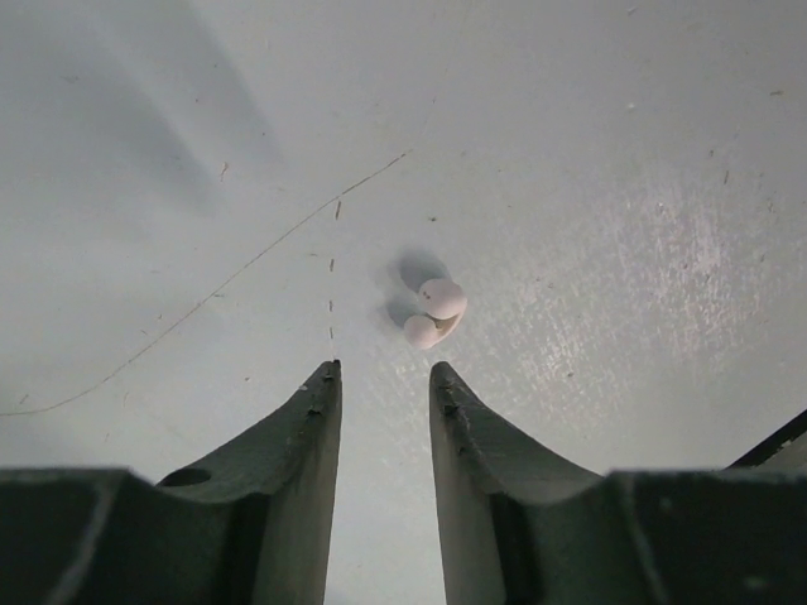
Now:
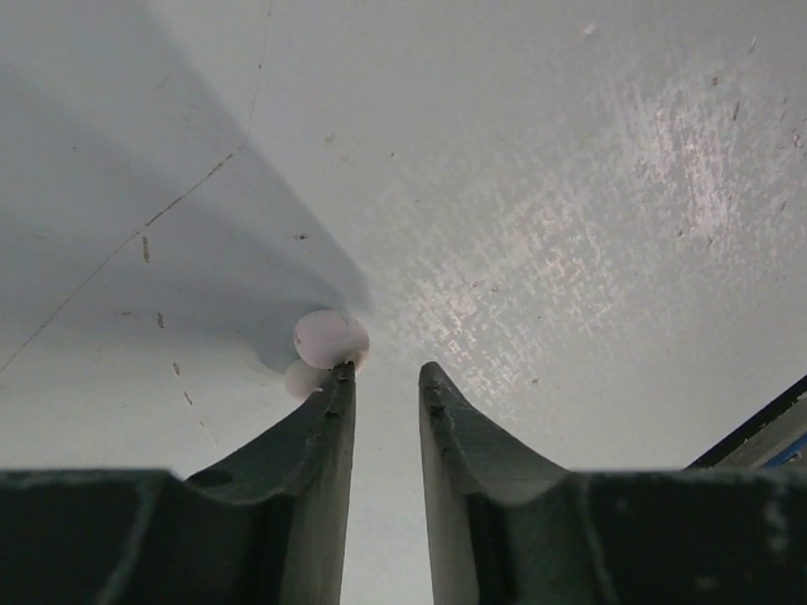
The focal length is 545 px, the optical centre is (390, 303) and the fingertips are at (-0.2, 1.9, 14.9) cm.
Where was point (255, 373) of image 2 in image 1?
[382, 321]
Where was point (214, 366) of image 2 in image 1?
[356, 309]
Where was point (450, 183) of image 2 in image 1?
[531, 198]
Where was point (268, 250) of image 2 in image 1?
[411, 225]
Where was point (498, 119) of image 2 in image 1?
[568, 157]
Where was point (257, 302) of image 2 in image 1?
[396, 263]
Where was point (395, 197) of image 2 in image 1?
[496, 201]
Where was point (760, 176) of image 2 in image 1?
[744, 230]
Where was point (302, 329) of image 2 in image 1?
[428, 288]
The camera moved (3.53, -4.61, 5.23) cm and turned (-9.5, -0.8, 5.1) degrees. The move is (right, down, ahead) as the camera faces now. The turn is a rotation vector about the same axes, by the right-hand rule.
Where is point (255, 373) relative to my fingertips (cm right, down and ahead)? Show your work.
In image 1: (382, 321)
Lens distortion: small
Without the rotation = (382, 321) rotated by (9.5, 0.8, -5.1) degrees = (387, 231)
Parallax in y = 231 - 373 = -142 px
Pixels from centre = 231 - 303 = -72 px
Depth = (focal length * move down - pixels from centre * move ahead) / parallax = (545 * (-4.61) - (-72) * 5.23) / (-142) = (-2512.45 - (-376.56)) / (-142) = -2135.89 / (-142) = 15.0 cm
Right of the camera = (x - centre x) * depth / focal length = (255 - 390) * 15.0 / 545 = -3.7 cm
Down from the camera = (y - centre y) * depth / focal length = (373 - 303) * 15.0 / 545 = 1.9 cm
From the fingertips = (right, down, depth) - fingertips = (-3.7, 1.9, 15.0) - (-0.2, 1.9, 14.9) = (-3.5, 0.0, 0.1) cm
Is that point where the fingertips would close? maybe
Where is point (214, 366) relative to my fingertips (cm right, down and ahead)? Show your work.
In image 1: (356, 309)
Lens distortion: small
Without the rotation = (356, 309) rotated by (9.5, 0.8, -5.1) degrees = (360, 221)
Parallax in x = 360 - 214 = 146 px
Pixels from centre = 360 - 390 = -30 px
Depth = (focal length * move right - pixels from centre * move ahead) / parallax = (545 * 3.53 - (-30) * 5.23) / 146 = (1923.85 - (-156.9)) / 146 = 2080.75 / 146 = 14.3 cm
Right of the camera = (x - centre x) * depth / focal length = (214 - 390) * 14.3 / 545 = -4.6 cm
Down from the camera = (y - centre y) * depth / focal length = (366 - 303) * 14.3 / 545 = 1.7 cm
From the fingertips = (right, down, depth) - fingertips = (-4.6, 1.7, 14.3) - (-0.2, 1.9, 14.9) = (-4.4, -0.2, -0.6) cm
Is that point where the fingertips would close? maybe
